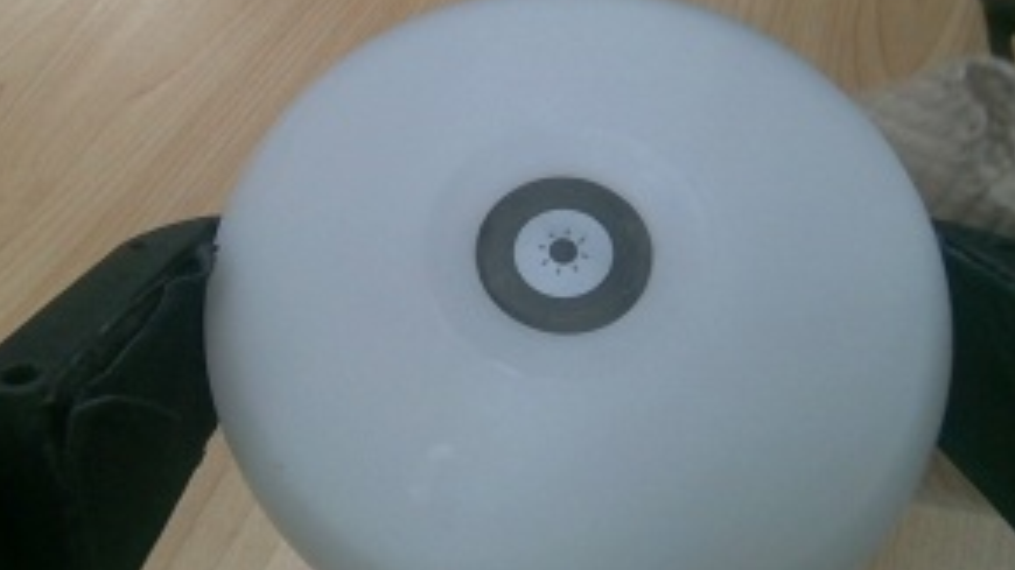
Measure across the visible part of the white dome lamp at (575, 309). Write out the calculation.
Actual span ≈ 7.6 cm
Endpoints: (211, 309), (946, 309)
Span in pixels = 946 − 211 = 735 px
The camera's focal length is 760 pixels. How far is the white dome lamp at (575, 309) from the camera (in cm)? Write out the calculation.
Distance from the camera = focal length × actual span ÷ span in pixels = 760 × 7.6 ÷ 735 = 7.9 cm
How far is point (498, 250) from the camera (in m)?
0.077
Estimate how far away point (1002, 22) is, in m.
0.114
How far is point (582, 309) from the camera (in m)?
0.074
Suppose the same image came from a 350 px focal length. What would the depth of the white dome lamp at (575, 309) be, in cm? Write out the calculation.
Distance from the camera = focal length × actual span ÷ span in pixels = 350 × 7.6 ÷ 735 = 3.6 cm
